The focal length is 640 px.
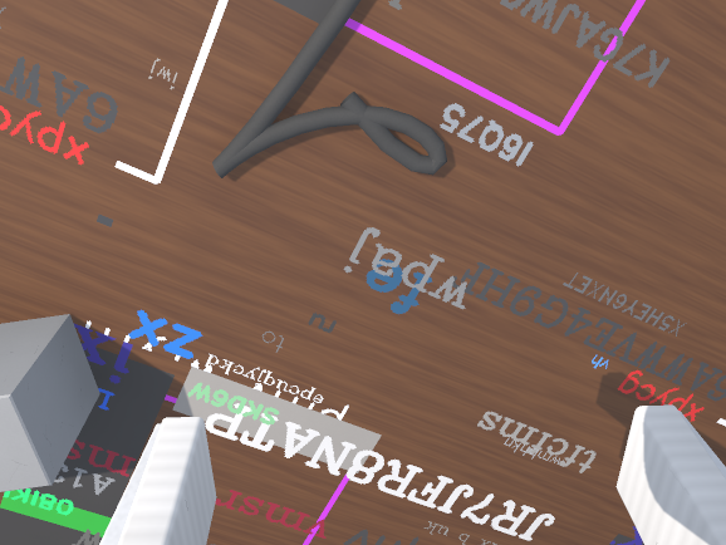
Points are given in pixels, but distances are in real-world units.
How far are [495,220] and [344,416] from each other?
0.111 m

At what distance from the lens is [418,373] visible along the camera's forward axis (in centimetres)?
28.2

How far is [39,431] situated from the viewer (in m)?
0.225

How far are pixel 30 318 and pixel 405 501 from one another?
0.621 ft

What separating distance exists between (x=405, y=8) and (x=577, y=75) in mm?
66

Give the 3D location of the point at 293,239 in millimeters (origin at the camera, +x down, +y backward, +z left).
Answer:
(-13, -252, 27)

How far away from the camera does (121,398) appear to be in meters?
0.280

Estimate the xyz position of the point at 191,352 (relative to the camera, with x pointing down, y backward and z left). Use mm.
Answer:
(34, -272, 72)

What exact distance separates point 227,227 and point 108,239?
4.6 cm

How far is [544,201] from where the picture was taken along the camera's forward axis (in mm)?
251

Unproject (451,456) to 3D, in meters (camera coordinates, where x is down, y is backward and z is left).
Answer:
(0.087, -0.304, -0.042)

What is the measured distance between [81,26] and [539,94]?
160 mm

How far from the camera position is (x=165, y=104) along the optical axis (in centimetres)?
22.8

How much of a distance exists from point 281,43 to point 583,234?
0.137 m

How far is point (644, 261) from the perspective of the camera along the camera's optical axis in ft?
0.869

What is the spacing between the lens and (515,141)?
0.240m

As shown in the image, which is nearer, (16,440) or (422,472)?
(16,440)

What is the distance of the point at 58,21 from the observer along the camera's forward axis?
21.5 centimetres

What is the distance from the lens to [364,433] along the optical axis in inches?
11.62
